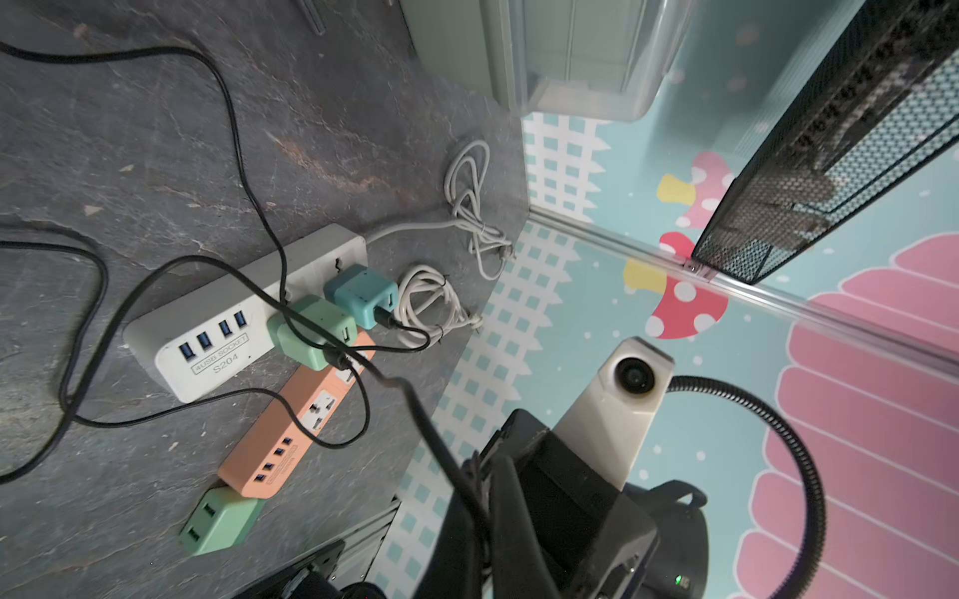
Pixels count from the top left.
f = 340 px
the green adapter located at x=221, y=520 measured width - 4.8 centimeters
